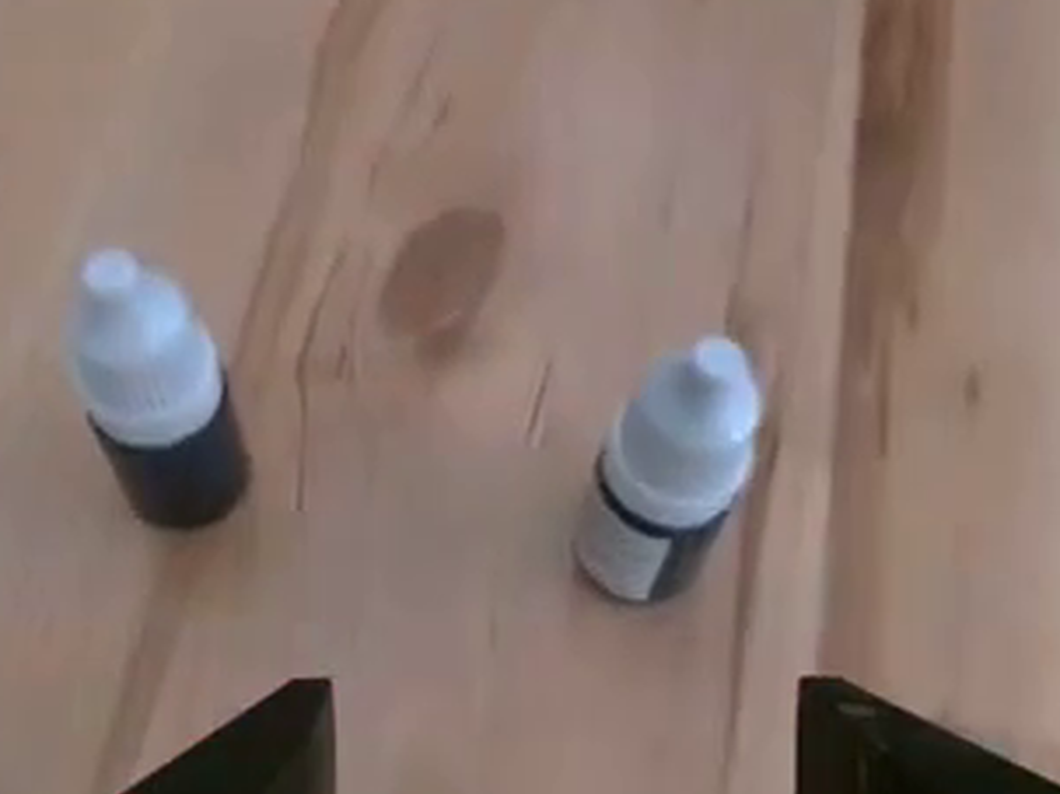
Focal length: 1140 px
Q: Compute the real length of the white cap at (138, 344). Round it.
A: 1 inch
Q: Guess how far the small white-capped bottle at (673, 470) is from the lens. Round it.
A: 5 inches
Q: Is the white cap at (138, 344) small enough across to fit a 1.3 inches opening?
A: Yes
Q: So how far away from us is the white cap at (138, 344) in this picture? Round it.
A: 5 inches
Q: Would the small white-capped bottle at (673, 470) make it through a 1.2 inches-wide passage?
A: Yes
